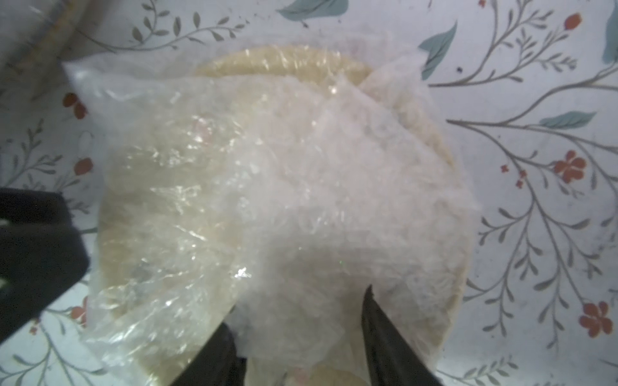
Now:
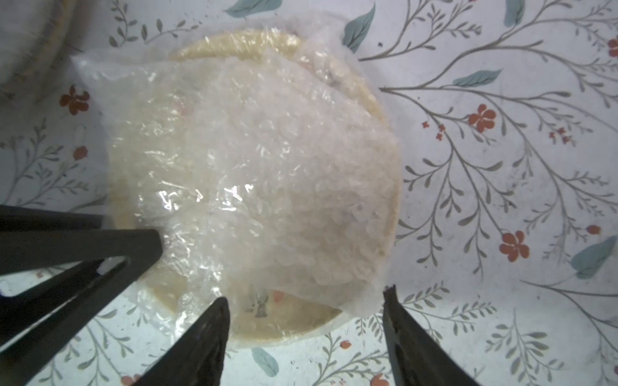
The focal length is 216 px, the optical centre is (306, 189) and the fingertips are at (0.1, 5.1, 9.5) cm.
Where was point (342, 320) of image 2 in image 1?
out of view
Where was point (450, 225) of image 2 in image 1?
[524, 289]
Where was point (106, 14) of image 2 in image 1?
[131, 0]
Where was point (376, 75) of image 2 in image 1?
[452, 105]
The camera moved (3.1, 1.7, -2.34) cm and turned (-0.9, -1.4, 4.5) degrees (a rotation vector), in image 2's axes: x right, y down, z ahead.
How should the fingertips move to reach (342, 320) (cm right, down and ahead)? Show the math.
In image 1: out of view, so can't triangulate
Estimated depth ≈ 12.6 cm
Right of the camera ≈ 2.1 cm
Down from the camera ≈ 7.1 cm
Offset = (right, down, depth) - fingertips = (2.1, 7.1, 12.6) - (0.1, 5.1, 9.5) = (2.0, 2.0, 3.1) cm
Would closing now pinch that exact spot? no
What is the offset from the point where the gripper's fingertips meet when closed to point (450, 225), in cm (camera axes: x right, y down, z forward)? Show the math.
In image 1: (524, 289)
Lens distortion: small
With the camera's turn undone = (524, 289) rotated by (0.9, 1.4, -4.5) degrees = (541, 270)
Parallax in x = 541 - 450 = 91 px
Pixels from centre = 541 - 306 = 235 px
Depth = (focal length · move right - pixels from centre · move ahead) / parallax = (216 · 3.1 - 235 · (-2.34)) / 91 = (669.6 - (-549.9)) / 91 = 1219.5 / 91 = 13.4 cm
Right of the camera = (x - centre x) · depth / focal length = (450 - 306) · 13.4 / 216 = 8.9 cm
Down from the camera = (y - centre y) · depth / focal length = (225 - 189) · 13.4 / 216 = 2.2 cm
Offset = (right, down, depth) - fingertips = (8.9, 2.2, 13.4) - (0.1, 5.1, 9.5) = (8.8, -2.9, 3.9) cm
Would closing now pinch that exact spot? no
